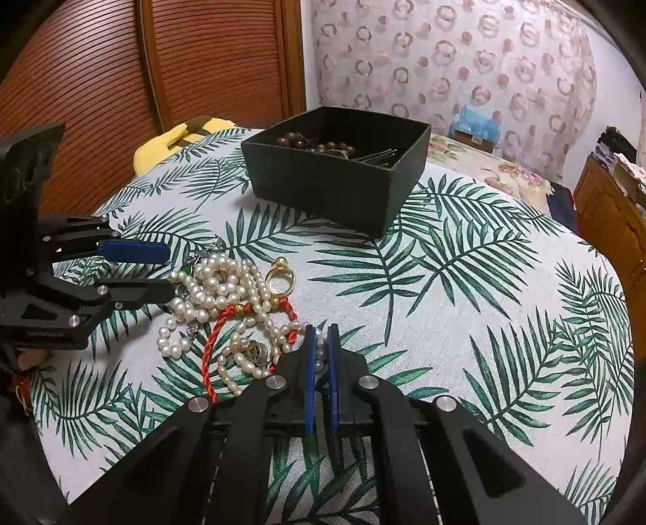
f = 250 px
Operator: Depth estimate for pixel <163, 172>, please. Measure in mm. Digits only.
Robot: 298
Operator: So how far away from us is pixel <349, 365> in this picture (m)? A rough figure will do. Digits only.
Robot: 0.09
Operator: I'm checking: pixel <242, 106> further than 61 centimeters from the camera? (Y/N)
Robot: Y
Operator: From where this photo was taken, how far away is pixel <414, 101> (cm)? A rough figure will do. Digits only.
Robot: 151
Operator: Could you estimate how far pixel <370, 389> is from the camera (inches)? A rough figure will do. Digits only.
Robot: 3
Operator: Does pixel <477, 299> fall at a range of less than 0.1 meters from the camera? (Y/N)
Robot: N
